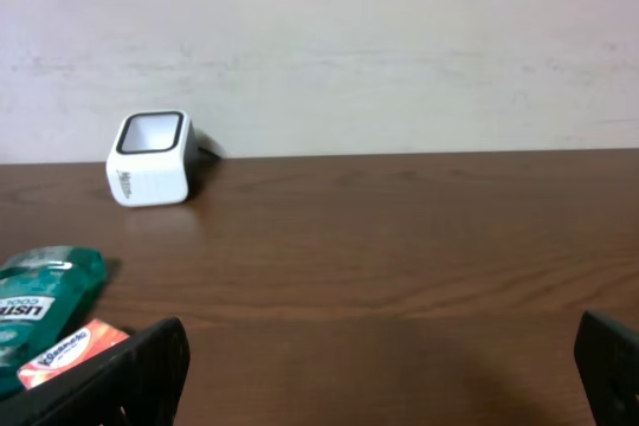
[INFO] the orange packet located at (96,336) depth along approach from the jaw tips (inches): 5.2
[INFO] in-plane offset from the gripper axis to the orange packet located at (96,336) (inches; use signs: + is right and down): [-7.7, 4.6]
